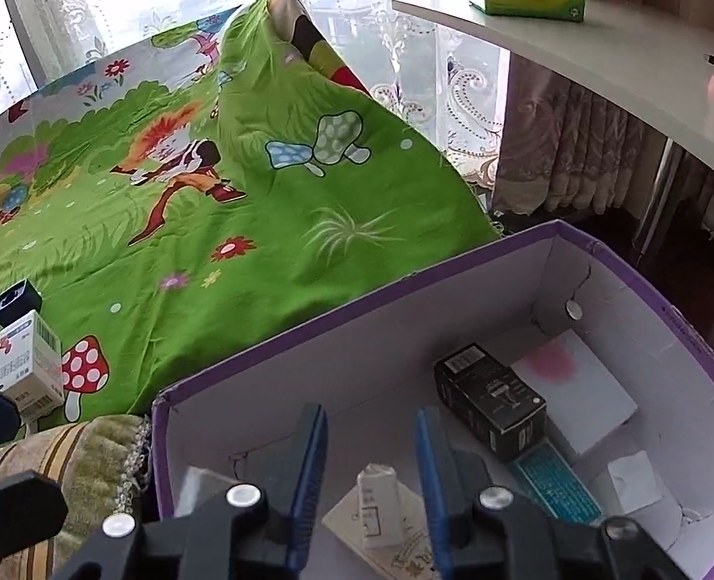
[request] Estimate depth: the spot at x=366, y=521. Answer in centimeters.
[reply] 21.7 cm
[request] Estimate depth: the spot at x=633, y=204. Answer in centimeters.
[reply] 101.9 cm
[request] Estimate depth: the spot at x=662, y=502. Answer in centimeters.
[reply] 22.4 cm
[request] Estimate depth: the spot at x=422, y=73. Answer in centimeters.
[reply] 76.0 cm
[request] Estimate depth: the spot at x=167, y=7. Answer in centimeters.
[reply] 54.9 cm
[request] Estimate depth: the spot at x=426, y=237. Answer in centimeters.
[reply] 29.4 cm
